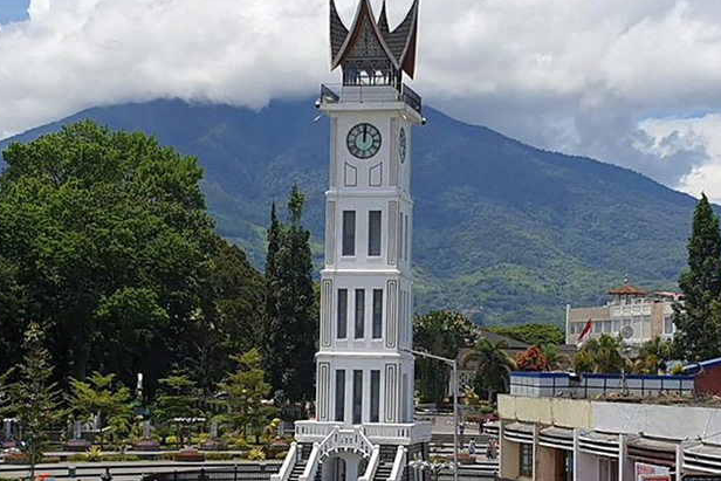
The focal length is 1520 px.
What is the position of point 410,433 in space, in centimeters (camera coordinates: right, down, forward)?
(211, 820, 6440)

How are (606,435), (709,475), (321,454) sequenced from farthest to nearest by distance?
(321,454) → (606,435) → (709,475)

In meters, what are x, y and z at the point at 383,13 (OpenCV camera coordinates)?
(1.08, -10.71, 71.65)

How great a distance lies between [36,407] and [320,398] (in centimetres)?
2258

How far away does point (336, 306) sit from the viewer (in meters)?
66.3

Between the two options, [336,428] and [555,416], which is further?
[336,428]

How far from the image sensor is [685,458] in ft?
108

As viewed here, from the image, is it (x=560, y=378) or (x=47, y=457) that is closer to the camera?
(x=560, y=378)

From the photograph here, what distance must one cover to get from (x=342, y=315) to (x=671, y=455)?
33.2 metres

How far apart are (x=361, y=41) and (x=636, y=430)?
1392 inches

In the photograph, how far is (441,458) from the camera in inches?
2892

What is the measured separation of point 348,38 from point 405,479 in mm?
19706

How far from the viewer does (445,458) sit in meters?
74.9

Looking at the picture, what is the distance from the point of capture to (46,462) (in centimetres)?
7373

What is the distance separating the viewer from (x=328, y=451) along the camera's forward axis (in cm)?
6337

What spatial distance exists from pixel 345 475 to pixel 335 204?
38.6 feet

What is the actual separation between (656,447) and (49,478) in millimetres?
34568

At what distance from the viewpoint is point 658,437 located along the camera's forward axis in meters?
35.0

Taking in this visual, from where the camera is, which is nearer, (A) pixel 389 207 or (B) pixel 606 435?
(B) pixel 606 435

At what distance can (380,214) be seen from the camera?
217ft

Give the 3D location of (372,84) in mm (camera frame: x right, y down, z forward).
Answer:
(546, -6922, 67495)

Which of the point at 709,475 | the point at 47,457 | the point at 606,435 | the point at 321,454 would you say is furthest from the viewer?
the point at 47,457

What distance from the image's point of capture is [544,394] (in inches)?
1732
